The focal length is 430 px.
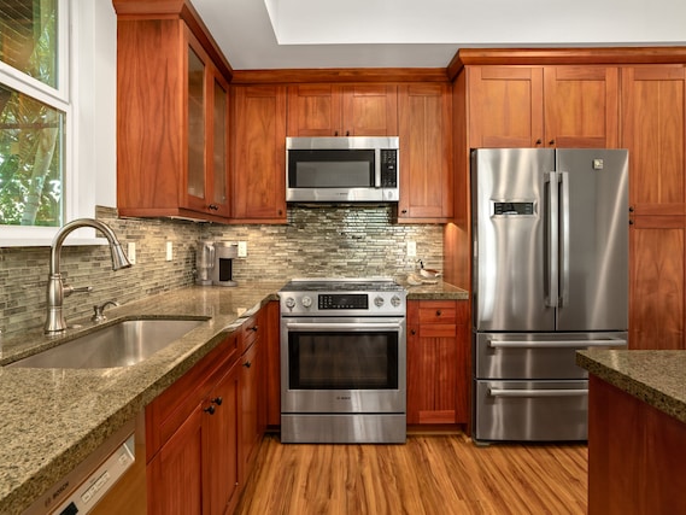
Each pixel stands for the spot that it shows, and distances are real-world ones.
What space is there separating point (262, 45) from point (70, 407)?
239 cm

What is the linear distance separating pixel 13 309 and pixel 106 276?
0.57 meters

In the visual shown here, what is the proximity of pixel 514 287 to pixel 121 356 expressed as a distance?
6.94 feet

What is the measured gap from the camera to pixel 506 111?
2.74 meters

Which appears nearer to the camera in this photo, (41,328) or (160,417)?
(160,417)

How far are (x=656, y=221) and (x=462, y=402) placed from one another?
168 centimetres

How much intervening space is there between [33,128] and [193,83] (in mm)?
865

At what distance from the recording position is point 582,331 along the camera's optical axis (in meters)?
2.62

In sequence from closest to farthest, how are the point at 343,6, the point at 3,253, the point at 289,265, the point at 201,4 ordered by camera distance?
the point at 3,253
the point at 201,4
the point at 343,6
the point at 289,265

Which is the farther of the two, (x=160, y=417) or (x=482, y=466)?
(x=482, y=466)

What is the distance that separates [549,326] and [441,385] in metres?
0.74

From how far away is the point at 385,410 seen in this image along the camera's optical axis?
2.64m

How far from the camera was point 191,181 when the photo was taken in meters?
2.25

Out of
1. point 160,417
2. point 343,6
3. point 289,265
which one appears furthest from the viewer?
point 289,265

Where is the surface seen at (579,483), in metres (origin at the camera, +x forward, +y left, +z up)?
(2.23, -1.21, -1.15)

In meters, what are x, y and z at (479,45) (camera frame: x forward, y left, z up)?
(2.65, -0.83, 1.30)

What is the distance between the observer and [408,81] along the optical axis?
3030 millimetres

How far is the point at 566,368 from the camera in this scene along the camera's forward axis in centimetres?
261

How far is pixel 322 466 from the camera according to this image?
239 cm

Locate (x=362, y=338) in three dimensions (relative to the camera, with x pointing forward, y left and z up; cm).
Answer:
(263, -12, -49)

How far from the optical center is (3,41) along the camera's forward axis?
59.1 inches

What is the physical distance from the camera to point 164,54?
210 centimetres
